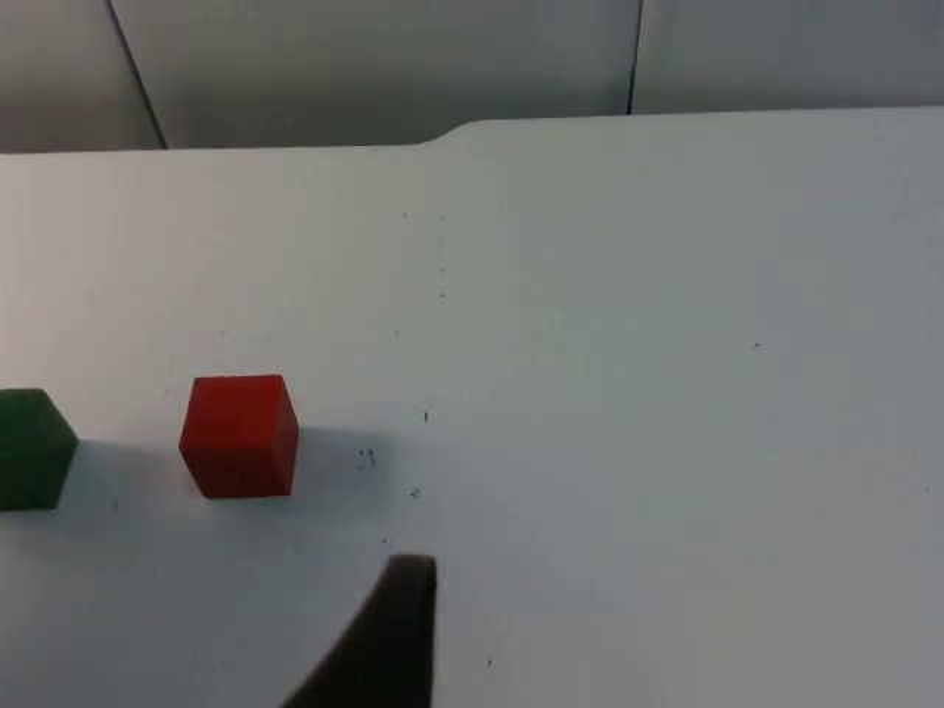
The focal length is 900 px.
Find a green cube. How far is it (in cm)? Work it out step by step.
Location: (33, 449)
Edges: (39, 390), (39, 509)
Size in pixels = 509 − 390 = 119 px
True size ≈ 6.8 cm
Depth = focal length × true size / size in pixels = 900 × 6.8 / 119 = 51.4 cm
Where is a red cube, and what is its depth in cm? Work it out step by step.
Location: (239, 434)
Edges: (238, 376), (238, 497)
Size in pixels = 497 − 376 = 121 px
True size ≈ 6.9 cm
Depth = focal length × true size / size in pixels = 900 × 6.9 / 121 = 51.3 cm
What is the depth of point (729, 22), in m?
0.711
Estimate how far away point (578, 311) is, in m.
0.591
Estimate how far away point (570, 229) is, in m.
0.643
